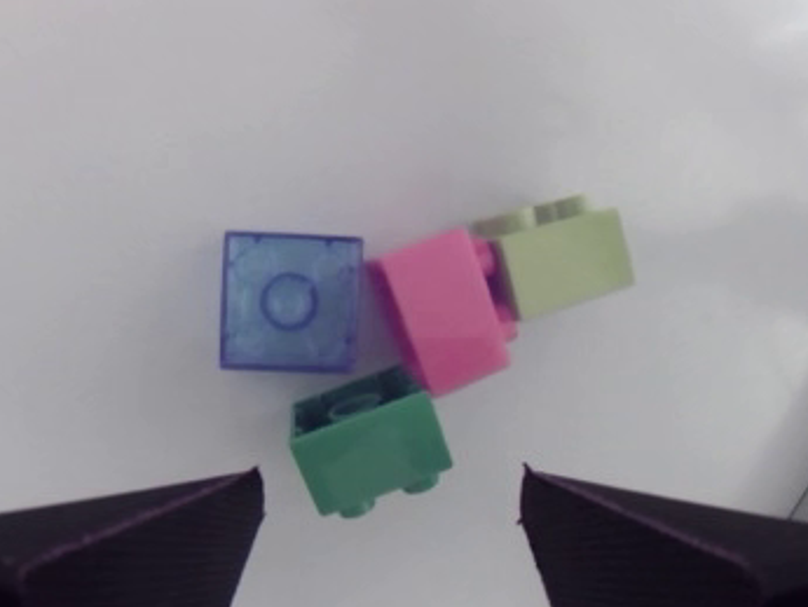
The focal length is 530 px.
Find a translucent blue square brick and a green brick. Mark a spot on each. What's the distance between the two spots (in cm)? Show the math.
Translucent blue square brick: at (289, 298), depth: about 11.6 cm
Green brick: at (368, 444), depth: about 11.1 cm
Difference across the image: about 3.6 cm
Depth difference = 11.6 - 11.1 = 0.5 cm
Straight-line distance = sqrt(difference across the image^2 + depth difference^2) = sqrt(3.6^2 + 0.5^2) = 3.6 cm
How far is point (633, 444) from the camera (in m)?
0.157
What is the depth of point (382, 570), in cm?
15.0
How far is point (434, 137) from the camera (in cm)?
13.3
